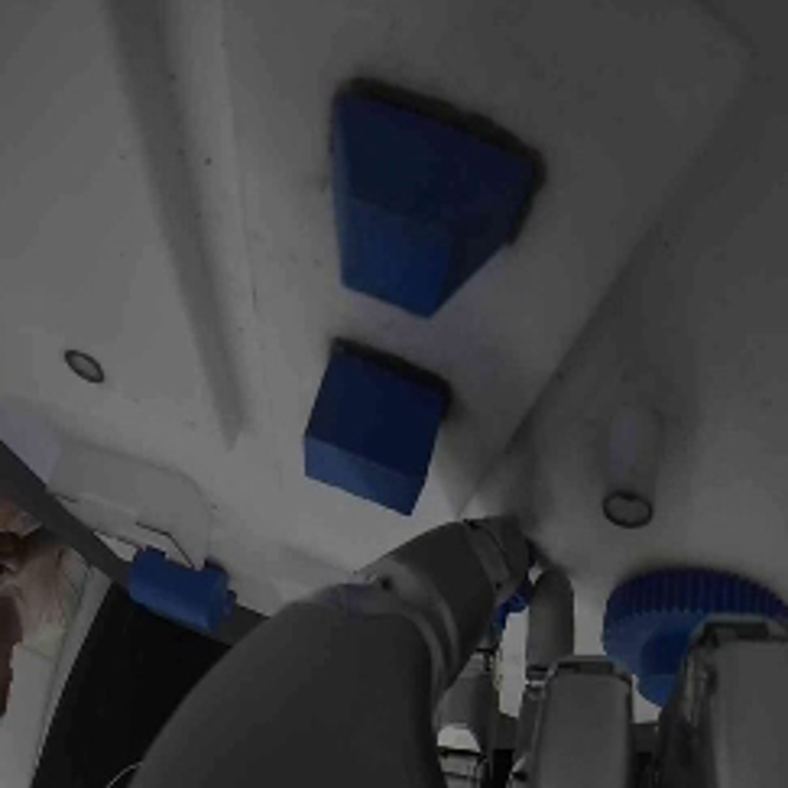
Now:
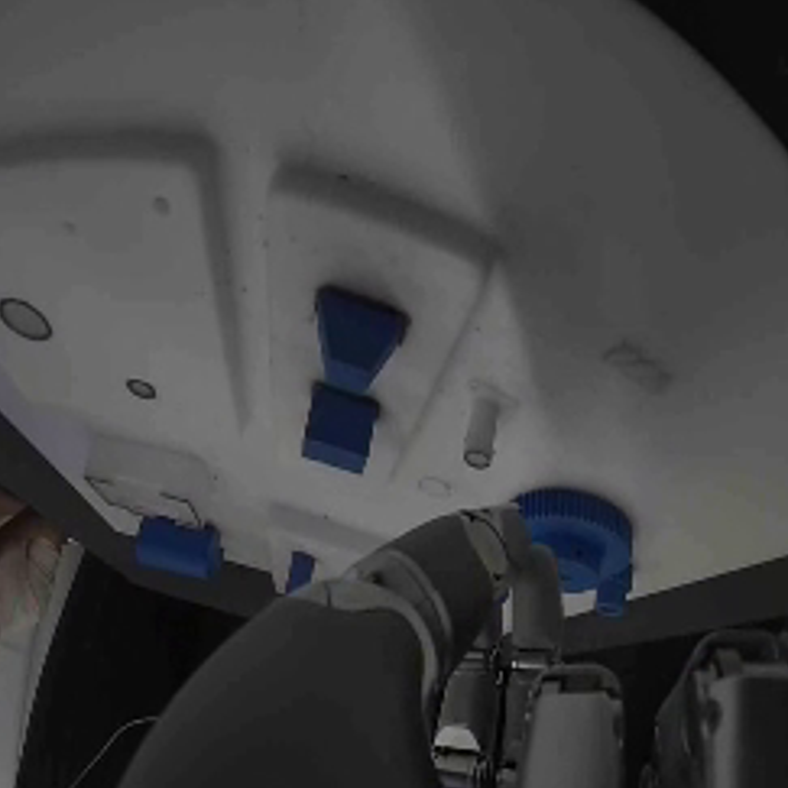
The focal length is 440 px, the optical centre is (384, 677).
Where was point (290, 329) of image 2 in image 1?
[281, 215]
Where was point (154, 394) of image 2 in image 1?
[102, 375]
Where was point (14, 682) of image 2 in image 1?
[36, 688]
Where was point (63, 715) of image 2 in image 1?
[82, 730]
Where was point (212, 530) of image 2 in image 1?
[217, 570]
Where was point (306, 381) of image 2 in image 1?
[318, 335]
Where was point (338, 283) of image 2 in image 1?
[381, 73]
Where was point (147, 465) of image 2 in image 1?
[121, 482]
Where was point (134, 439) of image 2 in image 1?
[108, 446]
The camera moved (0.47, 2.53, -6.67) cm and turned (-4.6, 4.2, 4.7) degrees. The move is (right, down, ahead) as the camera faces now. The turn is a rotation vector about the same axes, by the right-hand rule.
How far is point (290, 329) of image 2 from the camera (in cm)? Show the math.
In image 1: (281, 215)
Lens distortion: too large to triangulate
Estimated depth ~ 10.9 cm
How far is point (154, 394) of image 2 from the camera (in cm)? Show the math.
In image 1: (102, 375)
Lens distortion: too large to triangulate
Estimated depth ~ 14.6 cm
